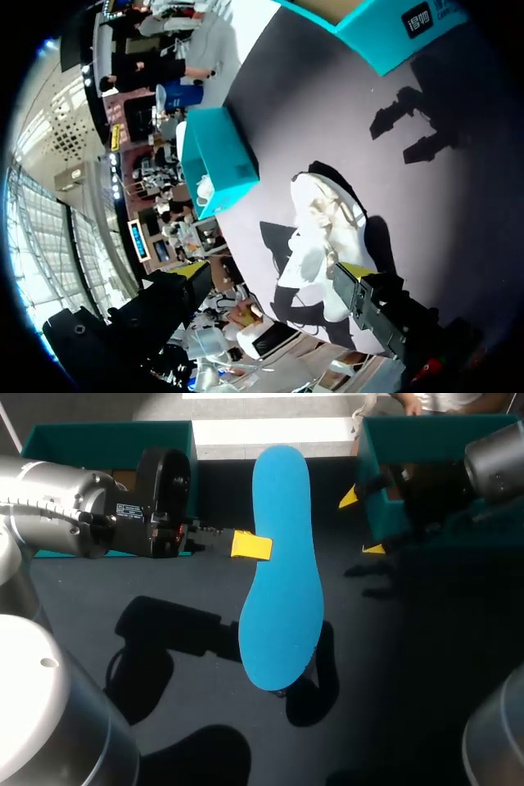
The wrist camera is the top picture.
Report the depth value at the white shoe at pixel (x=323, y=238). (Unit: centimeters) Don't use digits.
twenty-five centimetres
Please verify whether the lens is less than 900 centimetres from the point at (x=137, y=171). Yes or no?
yes
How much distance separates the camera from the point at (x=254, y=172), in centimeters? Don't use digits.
fifty centimetres
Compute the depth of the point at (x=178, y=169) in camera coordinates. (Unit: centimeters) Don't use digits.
four hundred twenty-seven centimetres
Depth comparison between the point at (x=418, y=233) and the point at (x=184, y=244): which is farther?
the point at (x=184, y=244)
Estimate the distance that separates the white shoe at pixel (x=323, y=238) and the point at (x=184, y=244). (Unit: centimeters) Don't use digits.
two hundred seventy-eight centimetres
